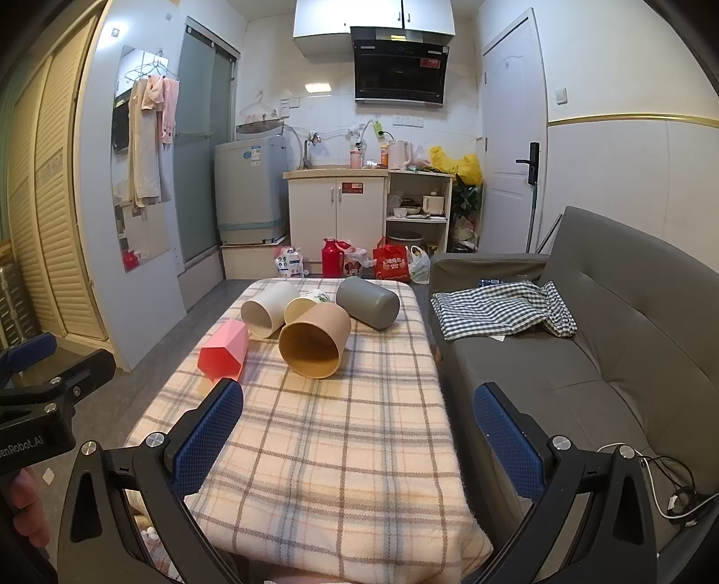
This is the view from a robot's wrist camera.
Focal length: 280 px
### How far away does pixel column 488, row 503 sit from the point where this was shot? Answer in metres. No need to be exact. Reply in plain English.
Estimated at 0.4 m.

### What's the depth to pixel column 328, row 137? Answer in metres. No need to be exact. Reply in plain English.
Roughly 2.0 m from the viewpoint.

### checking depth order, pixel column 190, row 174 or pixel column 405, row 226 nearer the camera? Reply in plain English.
Pixel column 190, row 174 sits closer.

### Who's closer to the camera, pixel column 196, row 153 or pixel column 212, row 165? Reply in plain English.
Pixel column 196, row 153 is in front.

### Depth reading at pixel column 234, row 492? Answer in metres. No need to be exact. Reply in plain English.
It's 0.2 m away.

